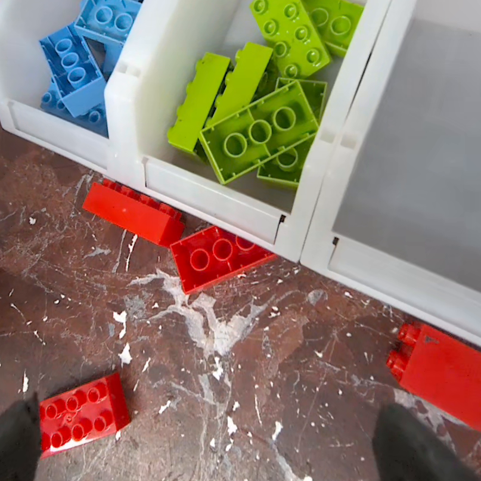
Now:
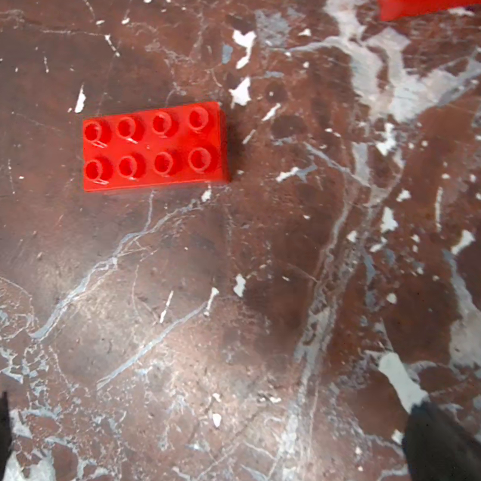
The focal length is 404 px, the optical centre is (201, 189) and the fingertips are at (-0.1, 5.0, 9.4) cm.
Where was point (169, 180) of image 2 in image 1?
[95, 435]
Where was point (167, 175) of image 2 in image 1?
[93, 432]
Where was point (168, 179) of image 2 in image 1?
[94, 434]
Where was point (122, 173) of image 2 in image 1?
[65, 437]
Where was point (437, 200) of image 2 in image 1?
[255, 404]
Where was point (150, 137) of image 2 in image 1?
[78, 407]
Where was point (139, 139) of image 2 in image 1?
[72, 410]
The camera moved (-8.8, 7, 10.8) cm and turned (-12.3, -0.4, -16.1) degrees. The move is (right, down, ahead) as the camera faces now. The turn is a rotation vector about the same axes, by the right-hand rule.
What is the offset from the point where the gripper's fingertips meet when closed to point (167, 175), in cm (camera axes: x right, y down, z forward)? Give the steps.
Same point in image 1: (93, 432)
Lens distortion: small, but non-square pixels can throw off triangulation
Estimated depth ≈ 17.0 cm
Right of the camera = (x − centre x) × depth / focal length = (167 − 201) × 17.0 / 404 = -1.4 cm
Down from the camera = (y − centre y) × depth / focal length = (175 − 189) × 17.0 / 404 = -0.6 cm
From the fingertips = (right, down, depth) − fingertips = (-1.4, -0.6, 17.0) − (-0.1, 5.0, 9.4) = (-1.3, -5.6, 7.6) cm
Between the fingers? no
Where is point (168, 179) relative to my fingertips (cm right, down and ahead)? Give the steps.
Same point in image 1: (94, 434)
Lens distortion: small, but non-square pixels can throw off triangulation
Estimated depth ≈ 17.1 cm
Right of the camera = (x − centre x) × depth / focal length = (168 − 201) × 17.1 / 404 = -1.4 cm
Down from the camera = (y − centre y) × depth / focal length = (179 − 189) × 17.1 / 404 = -0.4 cm
From the fingertips = (right, down, depth) − fingertips = (-1.4, -0.4, 17.1) − (-0.1, 5.0, 9.4) = (-1.3, -5.4, 7.7) cm
Between the fingers? no
